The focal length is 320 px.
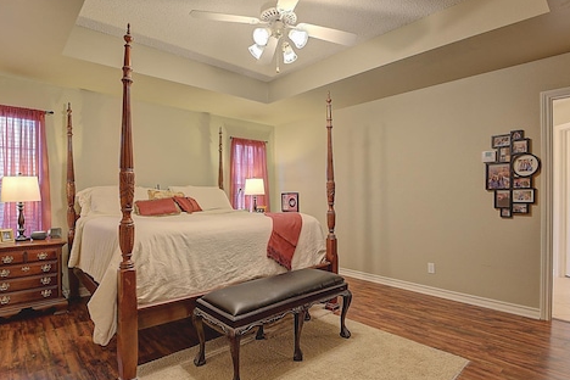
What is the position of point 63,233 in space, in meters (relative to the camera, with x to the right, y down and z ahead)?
(-2.57, 0.51, 3.78)

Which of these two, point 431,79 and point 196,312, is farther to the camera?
point 431,79

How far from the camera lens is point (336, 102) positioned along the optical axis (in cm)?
452

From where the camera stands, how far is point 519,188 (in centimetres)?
321

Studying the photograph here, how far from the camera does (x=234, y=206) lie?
5.27 meters

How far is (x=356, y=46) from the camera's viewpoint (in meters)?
3.50

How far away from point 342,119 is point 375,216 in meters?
1.49

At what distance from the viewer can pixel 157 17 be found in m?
2.93

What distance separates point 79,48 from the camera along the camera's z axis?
3.05 metres

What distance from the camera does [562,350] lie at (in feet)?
7.91

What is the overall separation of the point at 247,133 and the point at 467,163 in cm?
340

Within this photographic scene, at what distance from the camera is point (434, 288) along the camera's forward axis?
3815 mm

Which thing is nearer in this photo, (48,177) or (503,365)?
(503,365)

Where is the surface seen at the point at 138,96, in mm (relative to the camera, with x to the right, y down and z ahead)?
(-1881, -1190, 4202)

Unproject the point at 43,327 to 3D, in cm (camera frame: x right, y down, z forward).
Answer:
(-220, 125, 293)

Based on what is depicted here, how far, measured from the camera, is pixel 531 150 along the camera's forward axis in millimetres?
3141

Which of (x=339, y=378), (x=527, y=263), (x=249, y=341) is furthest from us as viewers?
(x=527, y=263)

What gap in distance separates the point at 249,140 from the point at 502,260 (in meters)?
3.90

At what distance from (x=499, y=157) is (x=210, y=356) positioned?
332 cm

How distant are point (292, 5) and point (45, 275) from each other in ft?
11.0

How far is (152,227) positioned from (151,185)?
2258mm

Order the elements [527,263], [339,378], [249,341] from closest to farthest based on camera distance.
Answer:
[339,378] → [249,341] → [527,263]

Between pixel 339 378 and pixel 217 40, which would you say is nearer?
pixel 339 378
